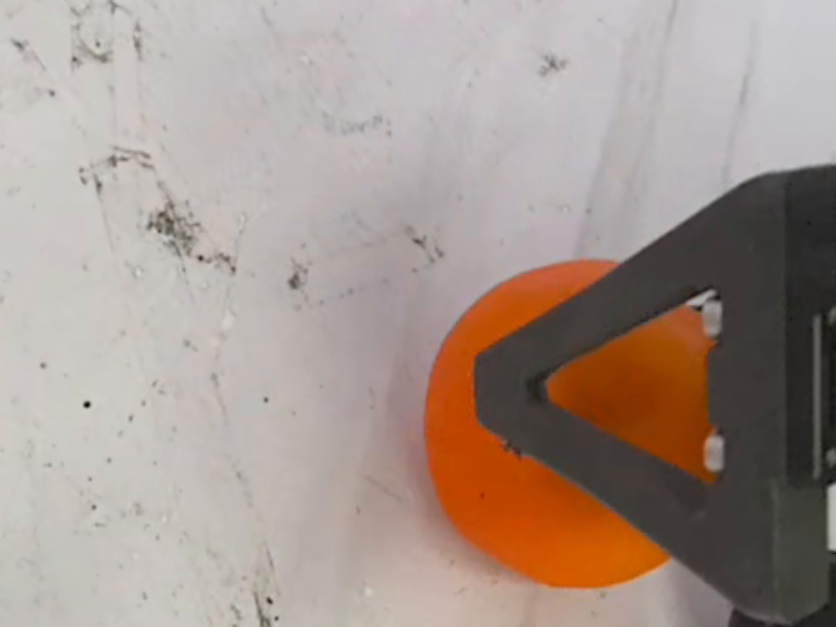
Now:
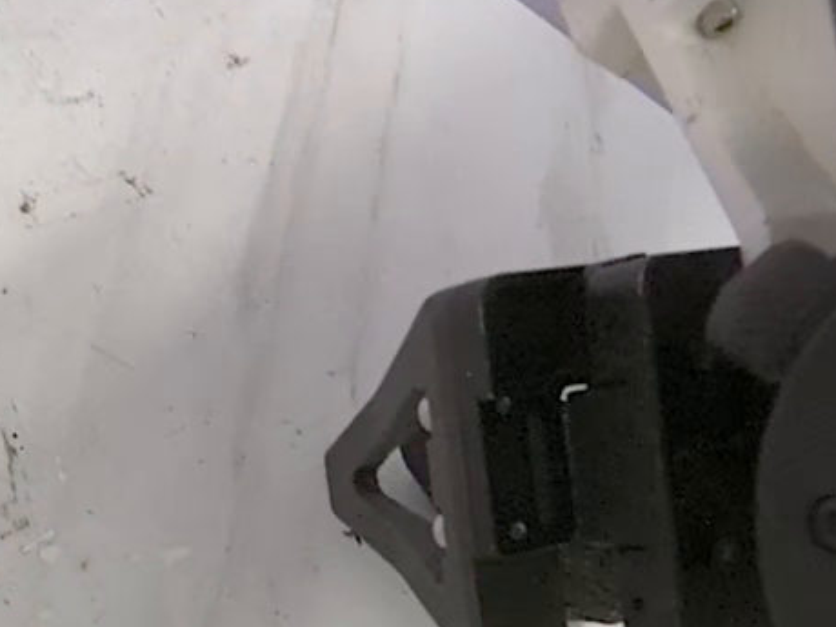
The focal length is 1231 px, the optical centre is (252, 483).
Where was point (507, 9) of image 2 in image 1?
out of view
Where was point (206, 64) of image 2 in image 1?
[516, 71]
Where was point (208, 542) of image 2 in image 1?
out of view
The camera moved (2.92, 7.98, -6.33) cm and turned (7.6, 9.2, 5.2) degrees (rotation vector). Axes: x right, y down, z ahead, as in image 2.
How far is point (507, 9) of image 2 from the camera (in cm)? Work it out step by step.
Same point in image 1: out of view, so can't triangulate
Depth ≈ 61.0 cm
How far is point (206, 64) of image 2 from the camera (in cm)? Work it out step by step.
Same point in image 1: (516, 71)
Lens distortion: small, but non-square pixels can throw off triangulation
Depth ≈ 49.2 cm
